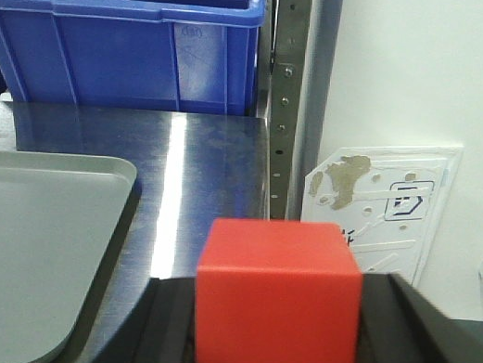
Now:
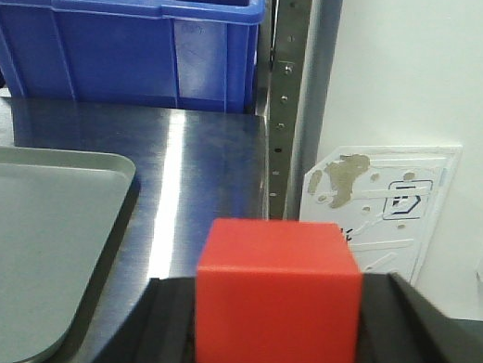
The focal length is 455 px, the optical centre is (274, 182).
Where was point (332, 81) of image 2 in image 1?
[332, 82]
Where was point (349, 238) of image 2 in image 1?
[350, 239]
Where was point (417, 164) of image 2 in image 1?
[418, 165]
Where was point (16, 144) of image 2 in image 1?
[18, 148]
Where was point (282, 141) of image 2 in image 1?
[283, 143]
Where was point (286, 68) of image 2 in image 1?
[287, 70]
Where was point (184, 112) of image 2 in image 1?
[184, 115]
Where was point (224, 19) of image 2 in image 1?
[224, 22]
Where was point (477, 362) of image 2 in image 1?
on the gripper
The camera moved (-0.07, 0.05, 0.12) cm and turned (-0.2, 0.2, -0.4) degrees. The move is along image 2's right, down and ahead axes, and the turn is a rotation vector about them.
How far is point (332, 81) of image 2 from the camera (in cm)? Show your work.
In image 1: (332, 82)
Lens distortion: small
Corrected for the turn = (332, 82) rotated by (0.2, -0.2, 0.4) degrees = (331, 81)
Parallax in x = 331 − 332 = -1 px, too small to triangulate
Estimated depth ≈ 79.4 cm
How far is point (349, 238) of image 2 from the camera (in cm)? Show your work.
In image 1: (350, 239)
Lens distortion: small
Corrected for the turn = (350, 239) rotated by (0.2, -0.2, 0.4) degrees = (348, 238)
Parallax in x = 348 − 349 = -1 px, too small to triangulate
Estimated depth ≈ 98.6 cm
